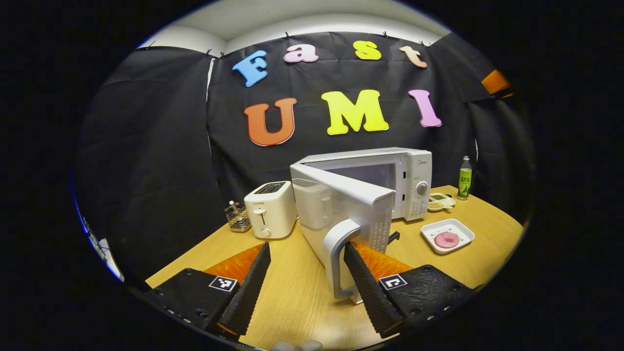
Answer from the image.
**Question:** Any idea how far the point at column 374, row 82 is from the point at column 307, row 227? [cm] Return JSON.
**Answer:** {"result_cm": 93.6}

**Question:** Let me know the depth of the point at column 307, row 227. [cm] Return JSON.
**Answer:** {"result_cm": 34.1}

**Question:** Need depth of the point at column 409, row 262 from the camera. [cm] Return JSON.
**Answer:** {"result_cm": 24.9}

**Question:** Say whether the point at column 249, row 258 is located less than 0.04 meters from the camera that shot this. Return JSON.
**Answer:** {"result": false}

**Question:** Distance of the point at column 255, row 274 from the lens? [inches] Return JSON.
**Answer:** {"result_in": 3.3}

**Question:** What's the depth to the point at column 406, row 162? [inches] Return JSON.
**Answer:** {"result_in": 14.9}

